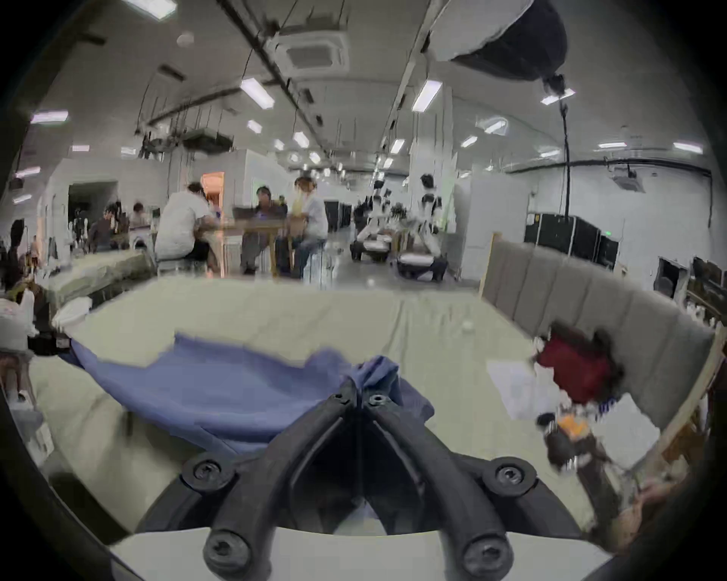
deeper object, pixel (377, 210) vs pixel (501, 134) - Pixel (501, 134).
farthest of pixel (306, 137) and pixel (215, 402) - Pixel (306, 137).
greater camera distance (pixel (433, 186), pixel (450, 220)) - Pixel (450, 220).
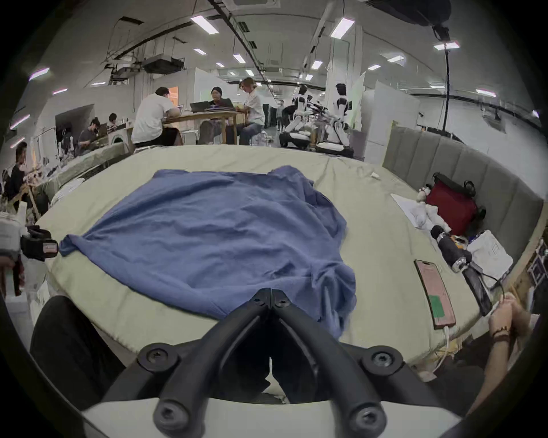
deeper object, pixel (293, 212) vs pixel (228, 181) - Pixel (228, 181).
farthest of pixel (213, 216) and pixel (179, 107) - Pixel (179, 107).
greater camera distance (pixel (191, 151), pixel (368, 156)) - Pixel (368, 156).
